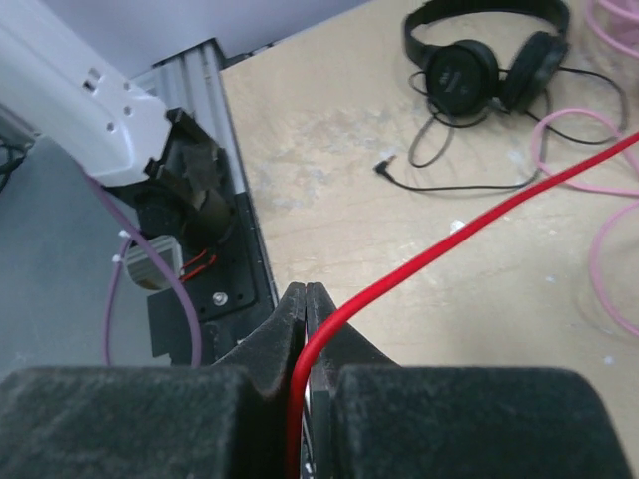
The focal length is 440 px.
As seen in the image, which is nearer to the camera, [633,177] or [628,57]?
[633,177]

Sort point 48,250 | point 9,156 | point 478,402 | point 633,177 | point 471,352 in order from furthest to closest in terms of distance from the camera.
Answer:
point 9,156, point 48,250, point 633,177, point 471,352, point 478,402

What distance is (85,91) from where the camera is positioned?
0.873 feet

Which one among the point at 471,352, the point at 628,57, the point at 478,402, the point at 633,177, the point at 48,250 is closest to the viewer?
the point at 478,402

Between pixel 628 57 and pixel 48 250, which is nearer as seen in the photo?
pixel 628 57

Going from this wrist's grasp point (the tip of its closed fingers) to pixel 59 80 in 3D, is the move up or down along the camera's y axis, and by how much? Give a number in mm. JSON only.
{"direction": "up", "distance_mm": 111}

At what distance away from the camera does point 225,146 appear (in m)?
0.514

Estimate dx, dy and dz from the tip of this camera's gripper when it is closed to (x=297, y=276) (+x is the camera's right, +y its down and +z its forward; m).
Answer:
(-0.017, 0.019, 0.272)

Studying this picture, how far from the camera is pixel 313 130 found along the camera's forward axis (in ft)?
1.614

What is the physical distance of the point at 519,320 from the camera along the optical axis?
13.83 inches

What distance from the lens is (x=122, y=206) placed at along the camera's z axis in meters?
0.512

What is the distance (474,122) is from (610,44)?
128 mm

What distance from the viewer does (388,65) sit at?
502 millimetres

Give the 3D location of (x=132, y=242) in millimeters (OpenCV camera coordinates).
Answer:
(-209, 4, 479)

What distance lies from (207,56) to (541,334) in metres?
0.527

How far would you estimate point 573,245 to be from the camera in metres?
0.364

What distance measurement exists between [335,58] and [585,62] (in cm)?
26.6

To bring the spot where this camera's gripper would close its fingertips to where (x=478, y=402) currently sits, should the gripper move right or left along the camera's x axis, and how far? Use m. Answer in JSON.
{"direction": "right", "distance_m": 0.017}

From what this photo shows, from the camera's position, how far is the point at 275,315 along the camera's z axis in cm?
11.1

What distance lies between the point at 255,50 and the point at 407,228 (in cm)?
37.3

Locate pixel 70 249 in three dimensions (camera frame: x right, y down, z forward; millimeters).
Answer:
(-294, 12, 503)

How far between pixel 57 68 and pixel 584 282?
1.323 feet

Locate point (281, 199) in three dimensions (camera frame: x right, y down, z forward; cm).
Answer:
(-4.1, -4.3, 46.4)

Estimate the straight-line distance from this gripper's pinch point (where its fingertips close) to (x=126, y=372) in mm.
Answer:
116

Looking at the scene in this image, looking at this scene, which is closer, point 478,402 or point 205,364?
point 478,402

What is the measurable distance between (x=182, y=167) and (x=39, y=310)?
11.22 inches

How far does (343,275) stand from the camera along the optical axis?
408 mm
